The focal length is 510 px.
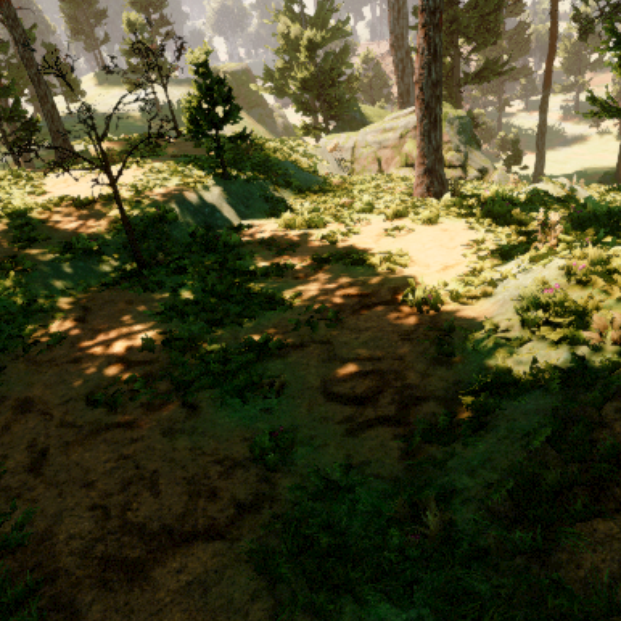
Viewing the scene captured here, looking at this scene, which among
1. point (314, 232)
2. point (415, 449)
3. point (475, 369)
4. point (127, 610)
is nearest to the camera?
point (127, 610)

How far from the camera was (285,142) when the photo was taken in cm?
2373

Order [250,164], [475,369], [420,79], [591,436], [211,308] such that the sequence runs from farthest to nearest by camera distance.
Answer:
1. [250,164]
2. [420,79]
3. [211,308]
4. [475,369]
5. [591,436]

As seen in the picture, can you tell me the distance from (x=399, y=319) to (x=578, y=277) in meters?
2.57

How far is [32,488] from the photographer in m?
5.38

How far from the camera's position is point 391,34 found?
108ft

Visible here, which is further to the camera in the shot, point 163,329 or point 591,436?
point 163,329

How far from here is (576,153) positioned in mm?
56884

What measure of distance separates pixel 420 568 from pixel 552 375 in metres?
2.36

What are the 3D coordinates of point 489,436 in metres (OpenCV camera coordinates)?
(1.74, 1.21, 4.95)

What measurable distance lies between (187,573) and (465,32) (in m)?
39.4

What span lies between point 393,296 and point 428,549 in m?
5.05

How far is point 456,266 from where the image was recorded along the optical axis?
9.43 m

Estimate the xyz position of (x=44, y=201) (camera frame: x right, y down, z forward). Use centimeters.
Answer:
(-677, -281, 1335)

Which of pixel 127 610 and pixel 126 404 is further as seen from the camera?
pixel 126 404

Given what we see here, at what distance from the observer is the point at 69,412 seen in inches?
257

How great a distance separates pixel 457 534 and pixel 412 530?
352mm

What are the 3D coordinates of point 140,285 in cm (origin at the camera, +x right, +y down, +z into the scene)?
(-330, -52, 1023)

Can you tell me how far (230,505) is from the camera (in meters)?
4.81

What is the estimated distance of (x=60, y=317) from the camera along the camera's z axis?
9.27 meters

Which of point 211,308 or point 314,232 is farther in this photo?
point 314,232

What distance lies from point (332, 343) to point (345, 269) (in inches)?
117

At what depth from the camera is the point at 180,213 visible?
13.3 m
